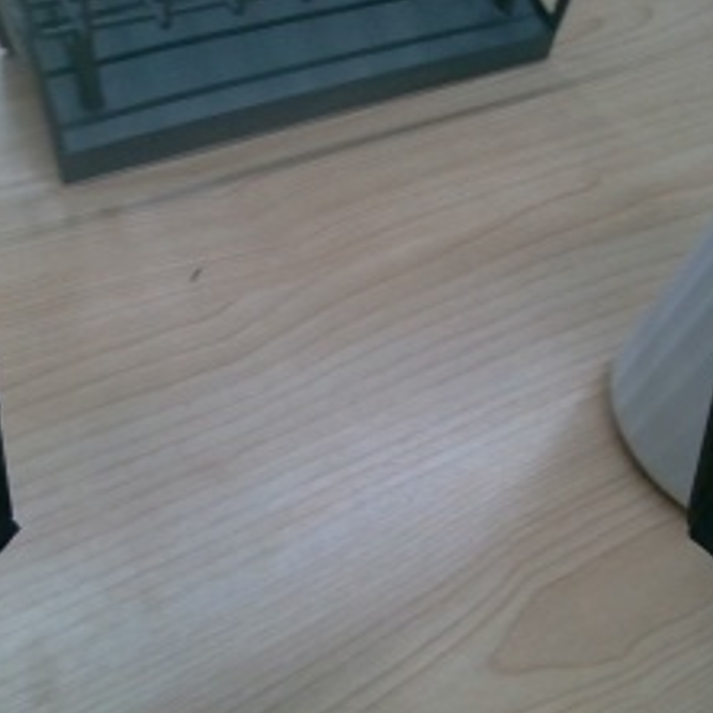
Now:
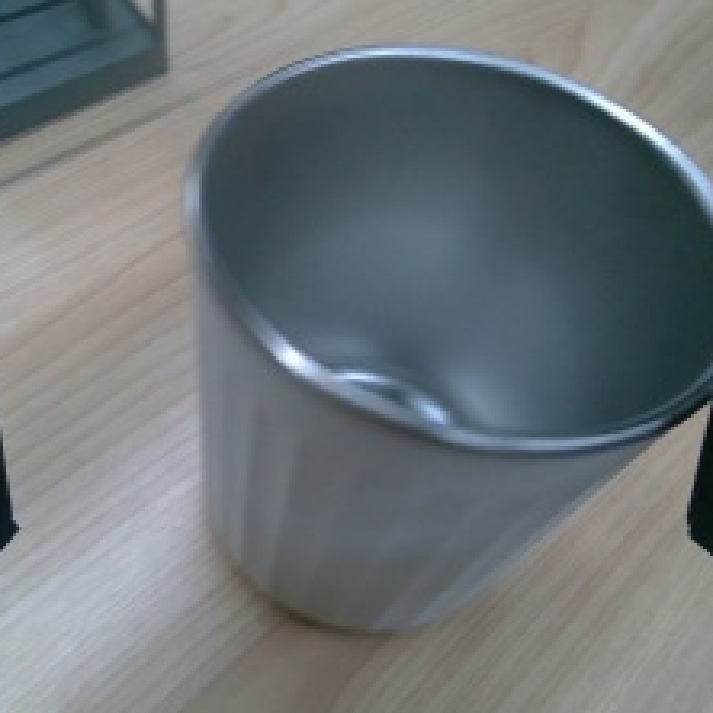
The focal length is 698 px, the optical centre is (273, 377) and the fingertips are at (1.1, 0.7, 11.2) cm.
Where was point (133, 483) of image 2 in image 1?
[538, 382]
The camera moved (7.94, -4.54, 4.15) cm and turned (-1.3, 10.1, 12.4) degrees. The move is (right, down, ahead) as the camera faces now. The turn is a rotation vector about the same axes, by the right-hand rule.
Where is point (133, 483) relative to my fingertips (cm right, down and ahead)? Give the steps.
Match in image 1: (538, 382)
Lens distortion: small
Corrected for the turn = (538, 382) rotated by (1.3, -10.1, -12.4) degrees = (399, 325)
Disparity in x = 399 - 133 = 266 px
Pixels from centre = 399 - 273 = 126 px
Depth = (focal length · move right - pixels from centre · move ahead) / disparity = (698 · 7.94 - 126 · 4.15) / 266 = (5542.12 - 522.9) / 266 = 5019.22 / 266 = 18.9 cm
Right of the camera = (x - centre x) · depth / focal length = (133 - 273) · 18.9 / 698 = -3.8 cm
Down from the camera = (y - centre y) · depth / focal length = (483 - 377) · 18.9 / 698 = 2.9 cm
From the fingertips = (right, down, depth) - fingertips = (-3.8, 2.9, 18.9) - (1.1, 0.7, 11.2) = (-4.9, 2.2, 7.7) cm
Between the fingers? no
